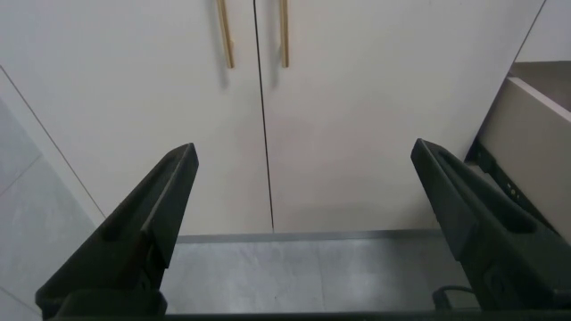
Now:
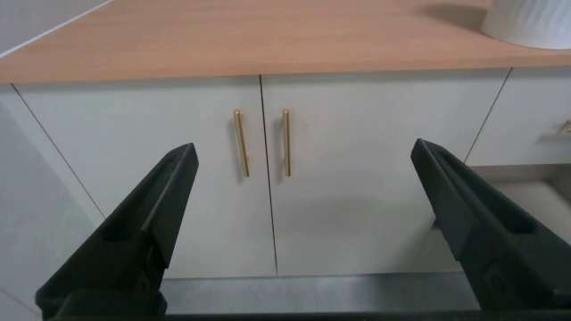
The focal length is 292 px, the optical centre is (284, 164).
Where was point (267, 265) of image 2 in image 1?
[262, 219]
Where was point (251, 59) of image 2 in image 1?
out of view
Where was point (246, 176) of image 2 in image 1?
[231, 67]
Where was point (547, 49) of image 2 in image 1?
out of view
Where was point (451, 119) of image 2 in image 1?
out of view
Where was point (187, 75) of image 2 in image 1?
out of view
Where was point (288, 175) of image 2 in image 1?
[286, 66]
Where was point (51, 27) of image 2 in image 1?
out of view
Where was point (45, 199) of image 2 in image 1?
out of view
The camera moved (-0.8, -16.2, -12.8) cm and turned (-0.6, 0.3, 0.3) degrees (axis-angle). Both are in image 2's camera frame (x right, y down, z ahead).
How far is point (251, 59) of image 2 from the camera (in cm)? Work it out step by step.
Match in image 1: out of view, so can't triangulate
Depth ≈ 39.9 cm
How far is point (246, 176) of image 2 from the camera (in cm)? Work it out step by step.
Match in image 1: (231, 67)
Lens distortion: small
Without the rotation = (231, 67) rotated by (0.6, -0.3, -0.3) degrees = (229, 64)
Disparity in y = 64 - 176 = -112 px
Pixels from centre = 64 - 164 = -100 px
Depth = (focal length · move down - pixels from centre · move ahead) / disparity = (292 · (-16.2) - (-100) · (-12.8)) / (-112) = (-4730.4 - 1280) / (-112) = -6010.4 / (-112) = 53.7 cm
